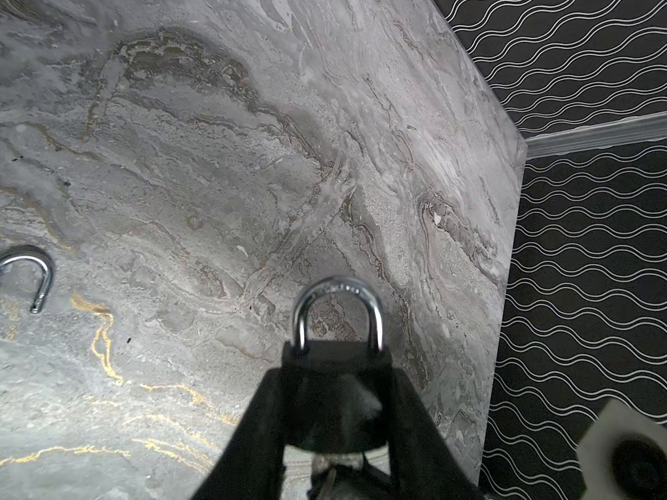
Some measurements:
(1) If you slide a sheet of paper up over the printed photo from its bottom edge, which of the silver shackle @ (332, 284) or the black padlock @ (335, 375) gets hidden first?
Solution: the black padlock
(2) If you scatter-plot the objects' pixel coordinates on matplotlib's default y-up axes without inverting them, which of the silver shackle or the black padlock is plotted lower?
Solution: the silver shackle
